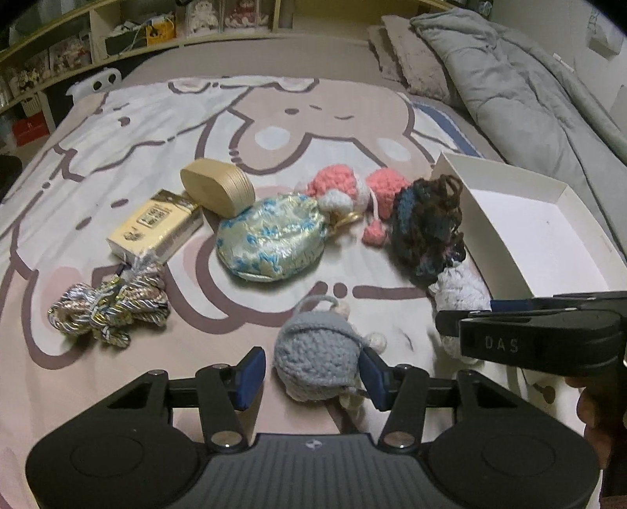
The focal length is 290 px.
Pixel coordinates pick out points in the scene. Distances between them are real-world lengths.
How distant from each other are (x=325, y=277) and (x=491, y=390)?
0.570ft

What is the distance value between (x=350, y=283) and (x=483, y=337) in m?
0.133

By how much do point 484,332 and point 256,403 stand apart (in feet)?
0.446

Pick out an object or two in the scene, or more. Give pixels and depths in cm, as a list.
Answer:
- tan oval case [215, 192]: 22.2 cm
- grey duvet [509, 78]: 47.0 cm
- blue-flowered pouch [270, 239]: 21.1 cm
- yellow packet [156, 227]: 20.8 cm
- grey-blue crochet pouch [317, 352]: 14.3 cm
- pink crochet toy [352, 188]: 24.3 cm

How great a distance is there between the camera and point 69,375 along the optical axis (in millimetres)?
147

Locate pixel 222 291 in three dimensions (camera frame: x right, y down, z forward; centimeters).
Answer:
(-6.8, 0.4, 21.2)

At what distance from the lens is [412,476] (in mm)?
48

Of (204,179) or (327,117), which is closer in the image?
(204,179)

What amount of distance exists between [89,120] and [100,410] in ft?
1.821

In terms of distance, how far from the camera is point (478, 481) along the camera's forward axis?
0.041 metres

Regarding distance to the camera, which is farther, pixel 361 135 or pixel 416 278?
pixel 361 135

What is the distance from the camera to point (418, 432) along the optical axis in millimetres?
63

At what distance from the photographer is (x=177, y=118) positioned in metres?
0.361

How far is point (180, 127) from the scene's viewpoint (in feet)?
1.135

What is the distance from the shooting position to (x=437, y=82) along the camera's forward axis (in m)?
0.600

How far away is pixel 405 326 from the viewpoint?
0.221 metres

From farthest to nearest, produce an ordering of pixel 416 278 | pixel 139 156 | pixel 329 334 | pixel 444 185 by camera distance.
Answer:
1. pixel 139 156
2. pixel 416 278
3. pixel 444 185
4. pixel 329 334

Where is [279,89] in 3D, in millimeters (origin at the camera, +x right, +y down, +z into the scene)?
(-63, -364, 449)
